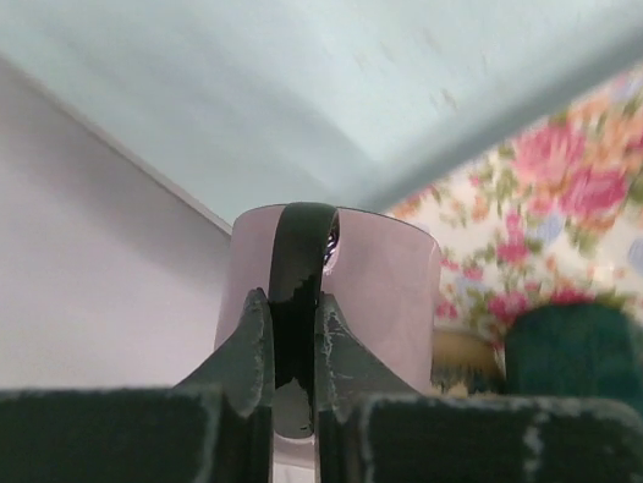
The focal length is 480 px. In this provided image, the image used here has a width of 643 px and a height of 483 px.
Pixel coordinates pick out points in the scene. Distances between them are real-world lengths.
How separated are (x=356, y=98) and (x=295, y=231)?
120 millimetres

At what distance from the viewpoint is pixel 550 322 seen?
11.75 inches

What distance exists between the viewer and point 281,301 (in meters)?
0.133

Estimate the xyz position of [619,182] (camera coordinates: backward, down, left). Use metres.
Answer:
(-0.235, -0.028, -0.144)

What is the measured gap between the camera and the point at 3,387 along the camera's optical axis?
0.891 ft

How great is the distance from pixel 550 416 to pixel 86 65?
298 mm

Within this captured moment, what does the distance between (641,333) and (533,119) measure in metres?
0.163

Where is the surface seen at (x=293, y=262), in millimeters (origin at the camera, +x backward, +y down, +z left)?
(-140, 6, 8)

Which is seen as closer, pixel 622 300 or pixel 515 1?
pixel 515 1

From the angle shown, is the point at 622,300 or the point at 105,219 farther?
the point at 105,219

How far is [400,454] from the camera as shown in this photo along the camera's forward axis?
31 mm

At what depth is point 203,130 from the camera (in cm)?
27.8

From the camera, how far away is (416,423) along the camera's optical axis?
33 millimetres

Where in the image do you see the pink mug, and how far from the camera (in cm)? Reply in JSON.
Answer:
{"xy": [382, 279], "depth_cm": 17.5}

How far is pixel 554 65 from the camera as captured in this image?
0.206 metres

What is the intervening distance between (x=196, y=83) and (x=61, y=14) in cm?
7.7

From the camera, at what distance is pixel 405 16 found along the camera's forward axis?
206 millimetres

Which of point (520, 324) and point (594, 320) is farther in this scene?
point (520, 324)
